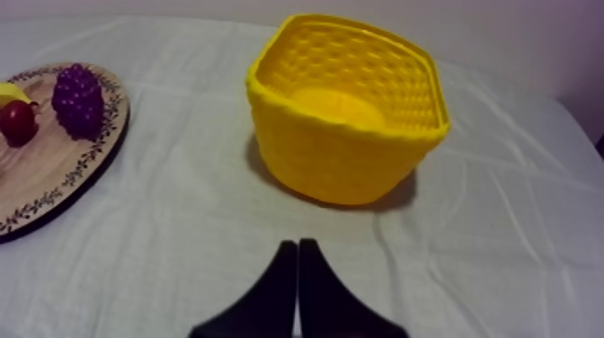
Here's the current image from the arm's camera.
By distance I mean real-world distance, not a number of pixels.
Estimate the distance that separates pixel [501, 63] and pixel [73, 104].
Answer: about 735 millimeters
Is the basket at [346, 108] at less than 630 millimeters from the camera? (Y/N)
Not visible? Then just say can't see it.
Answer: Y
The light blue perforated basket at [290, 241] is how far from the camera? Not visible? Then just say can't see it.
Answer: can't see it
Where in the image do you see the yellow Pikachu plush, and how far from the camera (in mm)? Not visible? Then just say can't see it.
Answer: can't see it
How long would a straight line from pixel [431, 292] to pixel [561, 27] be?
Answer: about 637 millimeters
